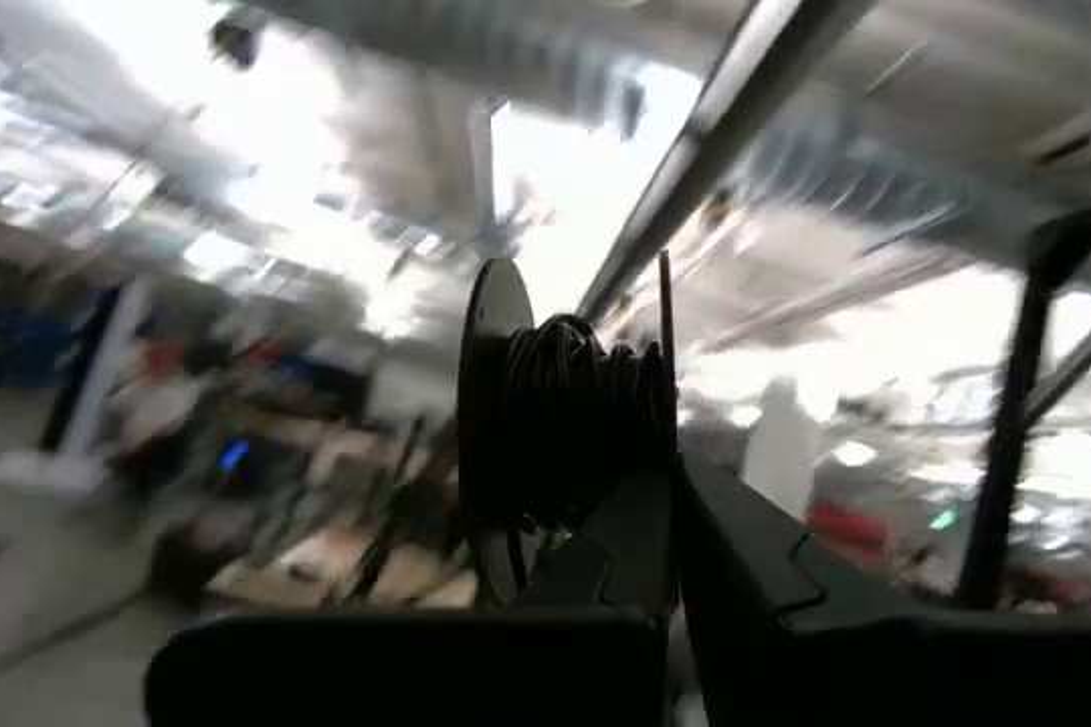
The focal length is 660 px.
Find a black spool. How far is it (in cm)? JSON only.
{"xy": [566, 404], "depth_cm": 11.5}
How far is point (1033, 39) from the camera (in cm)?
210.0
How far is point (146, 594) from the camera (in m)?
3.31
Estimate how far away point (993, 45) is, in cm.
216.0
